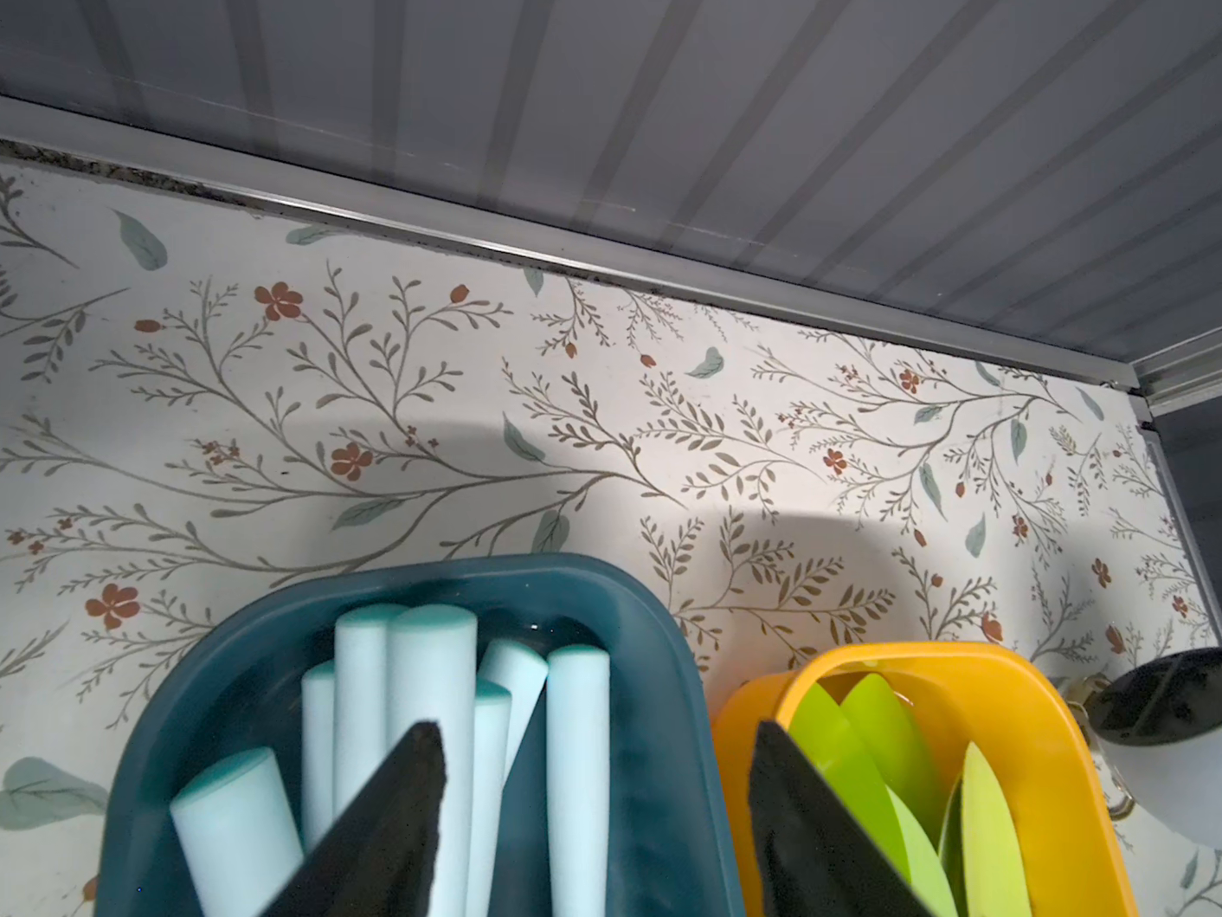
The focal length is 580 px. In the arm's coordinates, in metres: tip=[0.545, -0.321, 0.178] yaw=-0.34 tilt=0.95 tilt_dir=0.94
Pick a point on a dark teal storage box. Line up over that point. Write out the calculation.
Dark teal storage box: at (665, 783)
Going straight down, the gripper lands at: (478, 728)
Gap right in the picture ≈ 0.071 m
Gap up in the picture ≈ -0.018 m
Picture right, in the arm's axes = (cos(yaw), sin(yaw)) = (cos(-0.34), sin(-0.34)) = (0.943, -0.333)
Picture up, in the arm's axes = (-sin(yaw), cos(yaw)) = (0.333, 0.943)
Move = gap right × picture right + gap up × picture up = 0.071 × (0.943, -0.333) + (-0.018) × (0.333, 0.943) = (0.061, -0.041) m
Target = tip + move = (0.545, -0.321) + (0.061, -0.041) = (0.606, -0.362) m
Length of the move = √(0.061² + (-0.041)²) = 0.073 m
Lined up to begin with (within 0.02 m)? 0.073 ≥ 0.02, so no
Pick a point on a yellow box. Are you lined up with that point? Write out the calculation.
Yellow box: at (976, 693)
Going straight down, the gripper lands at: (478, 728)
Gap right in the picture ≈ 0.232 m
Gap up in the picture ≈ 0.009 m
Picture right, in the arm's axes = (cos(yaw), sin(yaw)) = (cos(-0.34), sin(-0.34)) = (0.943, -0.333)
Picture up, in the arm's axes = (-sin(yaw), cos(yaw)) = (0.333, 0.943)
Move = gap right × picture right + gap up × picture up = 0.232 × (0.943, -0.333) + 0.009 × (0.333, 0.943) = (0.222, -0.069) m
Target = tip + move = (0.545, -0.321) + (0.222, -0.069) = (0.767, -0.390) m
Length of the move = √(0.222² + (-0.069)²) = 0.232 m
Lined up (within 0.02 m)? 0.232 ≥ 0.02, so no
